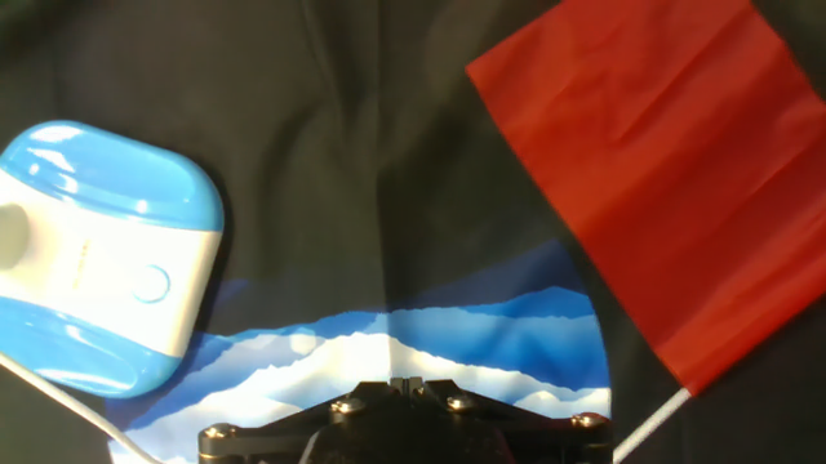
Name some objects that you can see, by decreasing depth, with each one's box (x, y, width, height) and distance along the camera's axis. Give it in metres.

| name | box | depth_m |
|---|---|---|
| red flag | [467, 0, 359, 394] | 0.415 |
| blue and white device | [0, 121, 223, 277] | 0.382 |

